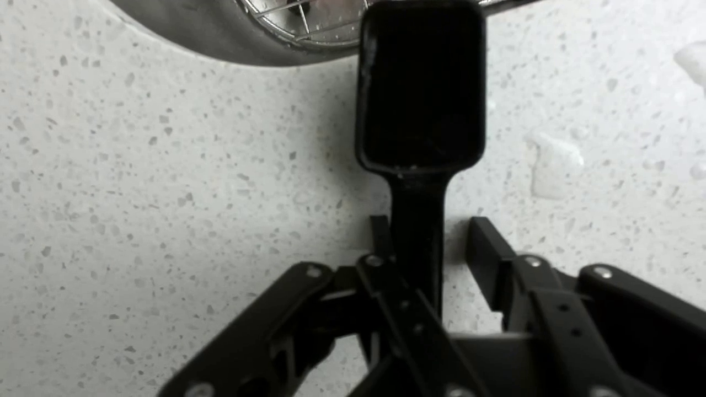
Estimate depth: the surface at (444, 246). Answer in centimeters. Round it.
17 centimeters
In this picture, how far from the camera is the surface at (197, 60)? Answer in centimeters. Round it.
15 centimeters
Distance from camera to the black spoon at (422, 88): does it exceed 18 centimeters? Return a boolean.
false
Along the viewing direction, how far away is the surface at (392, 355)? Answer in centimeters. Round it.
9 centimeters
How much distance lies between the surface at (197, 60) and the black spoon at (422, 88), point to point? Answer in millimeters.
85 millimeters
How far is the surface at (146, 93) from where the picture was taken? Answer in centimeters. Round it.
15 centimeters
